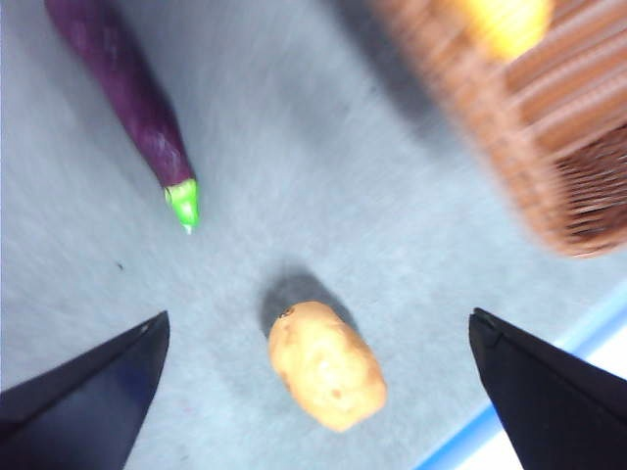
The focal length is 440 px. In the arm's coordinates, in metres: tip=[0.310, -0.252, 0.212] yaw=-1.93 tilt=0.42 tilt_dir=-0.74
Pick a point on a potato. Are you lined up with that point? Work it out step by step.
Potato: pixel (326, 365)
Going straight down, the gripper lands at: (279, 280)
Offset right in the picture ≈ 0.025 m
Offset up in the picture ≈ -0.049 m
Picture right, in the arm's axes = (cos(yaw), sin(yaw)) = (cos(-1.93), sin(-1.93)) = (-0.352, -0.936)
Picture up, in the arm's axes = (-sin(yaw), cos(yaw)) = (0.936, -0.352)
Move = offset right × picture right + offset up × picture up = 0.025 × (-0.352, -0.936) + (-0.049) × (0.936, -0.352) = (-0.055, -0.006) m
Target = tip + move = (0.310, -0.252) + (-0.055, -0.006) = (0.255, -0.258) m
Length of the move = √((-0.055)² + (-0.006)²) = 0.055 m
Lined up (within 0.02 m)? 0.055 ≥ 0.02, so no
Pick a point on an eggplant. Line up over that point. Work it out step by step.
Eggplant: pixel (126, 97)
Going straight down, the gripper lands at: (279, 280)
Offset right in the picture ≈ -0.094 m
Offset up in the picture ≈ 0.115 m
Picture right, in the arm's axes = (cos(yaw), sin(yaw)) = (cos(-1.93), sin(-1.93)) = (-0.352, -0.936)
Picture up, in the arm's axes = (-sin(yaw), cos(yaw)) = (0.936, -0.352)
Move = offset right × picture right + offset up × picture up = -0.094 × (-0.352, -0.936) + 0.115 × (0.936, -0.352) = (0.141, 0.048) m
Target = tip + move = (0.310, -0.252) + (0.141, 0.048) = (0.451, -0.204) m
Length of the move = √(0.141² + 0.048²) = 0.149 m
Lined up already (within 0.02 m)? 0.149 ≥ 0.02, so no
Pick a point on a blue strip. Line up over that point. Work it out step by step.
Blue strip: pixel (468, 438)
Going straight down, the gripper lands at: (279, 280)
Offset right in the picture ≈ 0.149 m
Offset up in the picture ≈ -0.129 m
Picture right, in the arm's axes = (cos(yaw), sin(yaw)) = (cos(-1.93), sin(-1.93)) = (-0.352, -0.936)
Picture up, in the arm's axes = (-sin(yaw), cos(yaw)) = (0.936, -0.352)
Move = offset right × picture right + offset up × picture up = 0.149 × (-0.352, -0.936) + (-0.129) × (0.936, -0.352) = (-0.173, -0.094) m
Target = tip + move = (0.310, -0.252) + (-0.173, -0.094) = (0.137, -0.346) m
Length of the move = √((-0.173)² + (-0.094)²) = 0.197 m
Lined up already (within 0.02 m)? 0.197 ≥ 0.02, so no
